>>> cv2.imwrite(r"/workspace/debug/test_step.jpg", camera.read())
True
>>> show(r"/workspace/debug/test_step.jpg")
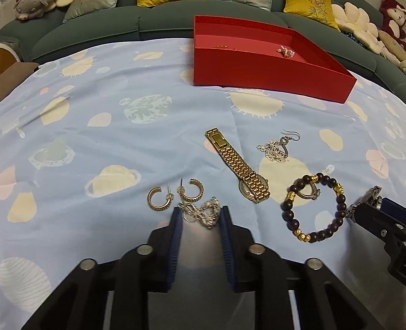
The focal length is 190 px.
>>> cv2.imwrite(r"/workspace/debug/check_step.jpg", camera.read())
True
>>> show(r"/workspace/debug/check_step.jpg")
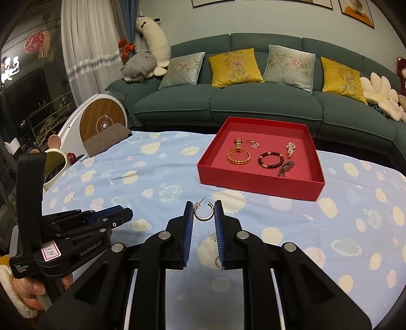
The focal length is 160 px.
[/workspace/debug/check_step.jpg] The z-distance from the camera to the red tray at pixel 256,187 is twenty-seven centimetres.
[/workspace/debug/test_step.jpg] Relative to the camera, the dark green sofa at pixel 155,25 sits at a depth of sixty-six centimetres.
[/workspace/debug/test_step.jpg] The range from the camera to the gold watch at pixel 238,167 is fifteen centimetres.
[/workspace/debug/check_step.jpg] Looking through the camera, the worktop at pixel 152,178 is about thirty-six centimetres away.
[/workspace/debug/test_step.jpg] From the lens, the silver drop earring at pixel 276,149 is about seventeen centimetres away.
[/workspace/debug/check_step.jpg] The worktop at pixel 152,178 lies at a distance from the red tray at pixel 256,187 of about twenty-three centimetres.
